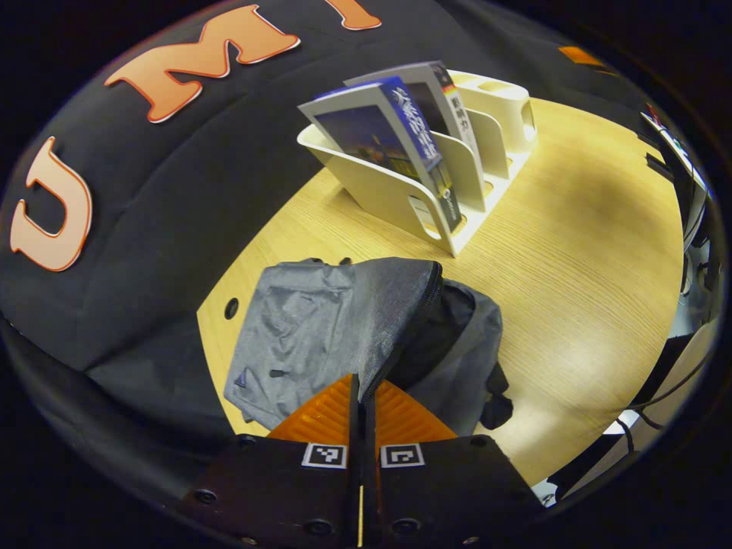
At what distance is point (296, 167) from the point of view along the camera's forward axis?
21.96 inches

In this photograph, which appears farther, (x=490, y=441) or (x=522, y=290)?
(x=522, y=290)

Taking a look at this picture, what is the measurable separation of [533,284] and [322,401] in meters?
0.271

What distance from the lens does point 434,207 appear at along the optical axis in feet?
0.762

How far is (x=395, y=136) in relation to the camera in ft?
0.689

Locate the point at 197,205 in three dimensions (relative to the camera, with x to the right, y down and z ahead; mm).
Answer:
(-376, -179, 430)

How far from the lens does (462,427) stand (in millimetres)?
183

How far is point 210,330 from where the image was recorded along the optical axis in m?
0.517

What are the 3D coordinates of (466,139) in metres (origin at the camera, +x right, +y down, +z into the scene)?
(0.130, -0.196, 0.247)

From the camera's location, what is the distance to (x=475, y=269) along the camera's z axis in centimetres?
29.1

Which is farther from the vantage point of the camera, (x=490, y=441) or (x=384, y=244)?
(x=384, y=244)

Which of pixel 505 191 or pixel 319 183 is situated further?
pixel 319 183

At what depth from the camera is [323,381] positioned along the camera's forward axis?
0.926ft

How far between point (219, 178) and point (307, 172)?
240mm

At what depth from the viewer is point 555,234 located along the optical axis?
255 millimetres

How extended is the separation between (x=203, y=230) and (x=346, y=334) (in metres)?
0.453

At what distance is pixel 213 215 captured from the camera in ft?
1.563

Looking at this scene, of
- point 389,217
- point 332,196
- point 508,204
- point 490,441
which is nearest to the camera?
point 490,441

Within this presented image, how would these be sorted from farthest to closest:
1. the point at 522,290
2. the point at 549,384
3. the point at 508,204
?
the point at 508,204 > the point at 522,290 > the point at 549,384

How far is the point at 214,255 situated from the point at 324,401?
587mm

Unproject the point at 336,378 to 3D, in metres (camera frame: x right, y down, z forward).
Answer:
(-0.036, 0.148, 0.278)

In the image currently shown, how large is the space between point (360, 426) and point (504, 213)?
0.348m

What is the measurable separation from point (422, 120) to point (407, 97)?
3.4cm
